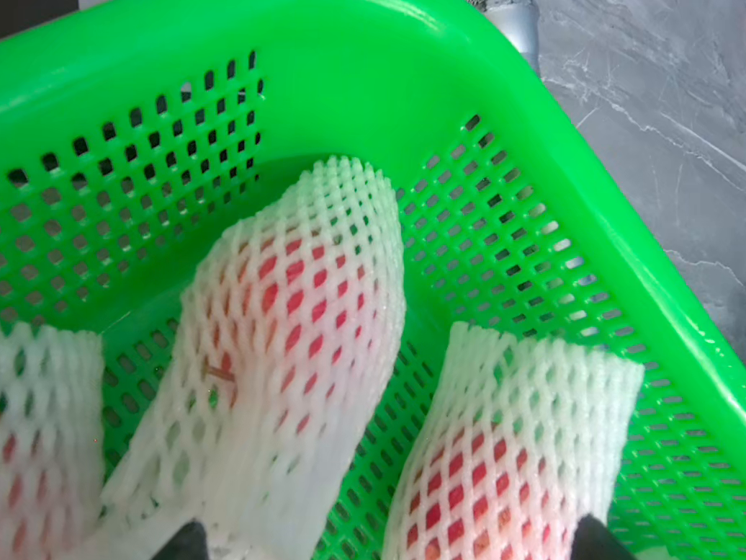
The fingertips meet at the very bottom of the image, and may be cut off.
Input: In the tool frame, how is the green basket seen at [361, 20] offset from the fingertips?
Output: Left 10 millimetres / up 85 millimetres / forward 95 millimetres.
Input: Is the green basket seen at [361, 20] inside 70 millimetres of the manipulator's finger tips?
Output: No.
